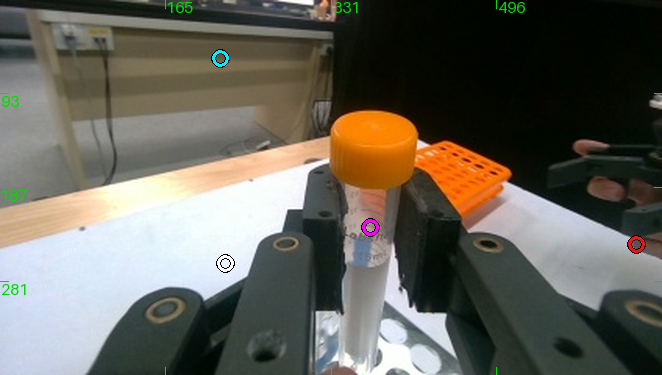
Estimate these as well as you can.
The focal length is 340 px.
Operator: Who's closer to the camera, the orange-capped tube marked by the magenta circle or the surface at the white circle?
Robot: the orange-capped tube marked by the magenta circle
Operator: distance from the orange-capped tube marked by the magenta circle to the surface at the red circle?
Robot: 397 millimeters
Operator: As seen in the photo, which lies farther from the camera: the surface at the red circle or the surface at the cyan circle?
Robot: the surface at the cyan circle
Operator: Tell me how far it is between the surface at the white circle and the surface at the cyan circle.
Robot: 1433 millimeters
